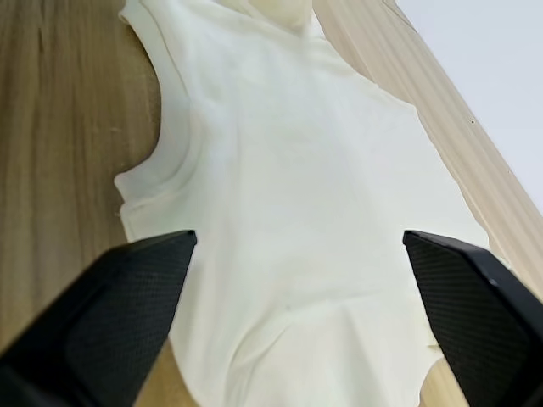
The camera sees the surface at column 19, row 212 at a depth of 118 mm.
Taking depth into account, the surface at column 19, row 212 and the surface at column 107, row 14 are 165 mm apart.
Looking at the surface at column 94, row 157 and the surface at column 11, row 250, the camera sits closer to the surface at column 11, row 250.
